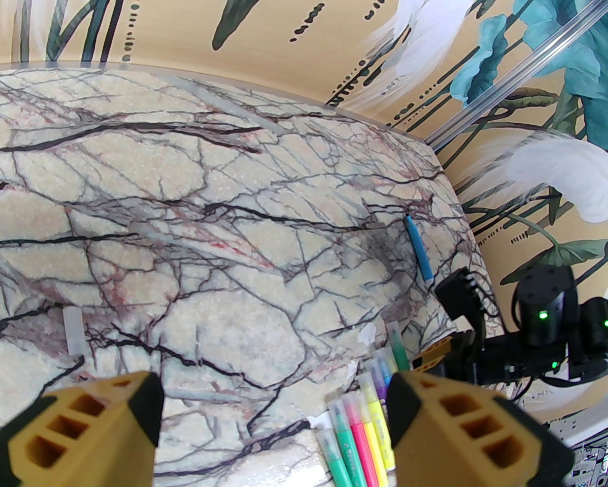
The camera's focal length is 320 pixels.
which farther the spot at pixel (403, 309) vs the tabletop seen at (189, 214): The spot at pixel (403, 309).
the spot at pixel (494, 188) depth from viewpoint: 26.4 inches.
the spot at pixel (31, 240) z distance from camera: 7.8 inches.
